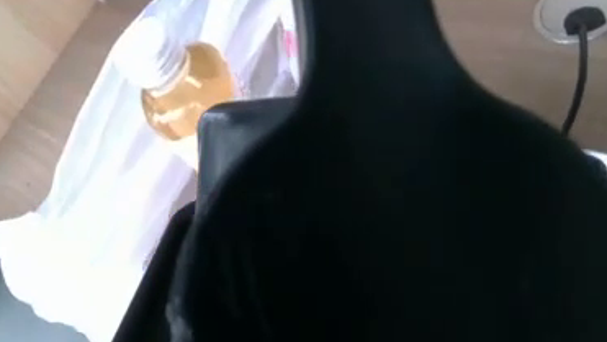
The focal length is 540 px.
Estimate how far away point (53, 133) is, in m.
0.637
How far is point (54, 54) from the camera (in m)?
0.704
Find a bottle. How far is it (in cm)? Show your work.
Pixel: (179, 72)
Opposite edges: (144, 115), (211, 48)
Size in the image = sqrt((211 - 144)**2 + (115 - 48)**2) = 95 px
Physical size ~ 6.0 cm
Depth = focal length * physical size / size in the image = 540 * 6.0 / 95 = 34.1 cm
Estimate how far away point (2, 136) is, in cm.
69.7
